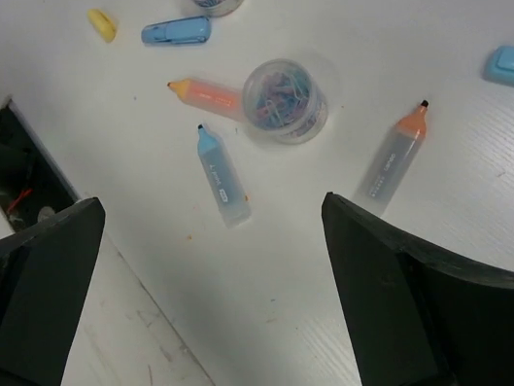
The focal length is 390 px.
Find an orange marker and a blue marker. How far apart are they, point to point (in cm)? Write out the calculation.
Orange marker: at (220, 99), depth ≈ 37.1 cm
Blue marker: at (230, 198), depth ≈ 34.9 cm
Gap across the image ≈ 9.4 cm
Depth gap = 37.1 − 34.9 = 2.2 cm
Straight-line distance = √(gap across the image² + depth gap²) = √(9.4² + 2.2²) = 9.7 cm
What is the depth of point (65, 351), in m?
0.11
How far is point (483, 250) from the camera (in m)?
0.26
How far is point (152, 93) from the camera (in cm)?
42.5
